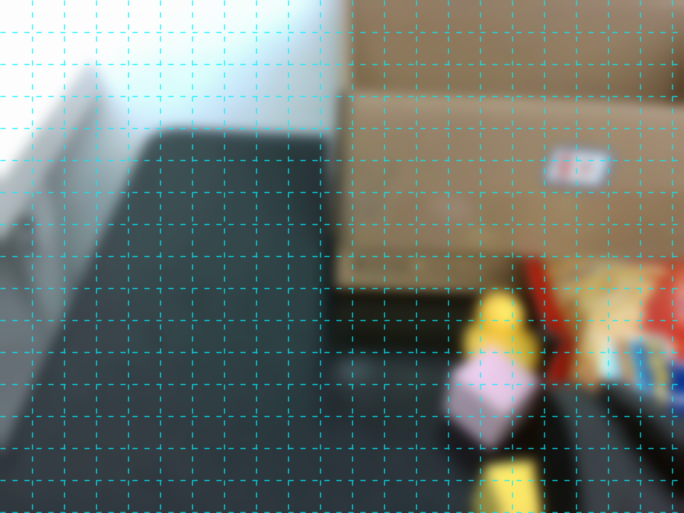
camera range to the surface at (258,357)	42 cm.
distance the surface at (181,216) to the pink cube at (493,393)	30 cm.
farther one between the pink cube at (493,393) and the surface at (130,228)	The surface at (130,228).
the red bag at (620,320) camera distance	35 cm.
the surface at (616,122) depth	37 cm.
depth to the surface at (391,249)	43 cm.
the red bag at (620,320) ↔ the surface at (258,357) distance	22 cm.
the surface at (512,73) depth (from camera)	57 cm.
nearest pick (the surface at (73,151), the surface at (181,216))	The surface at (181,216).
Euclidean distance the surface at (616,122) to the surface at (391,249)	15 cm.
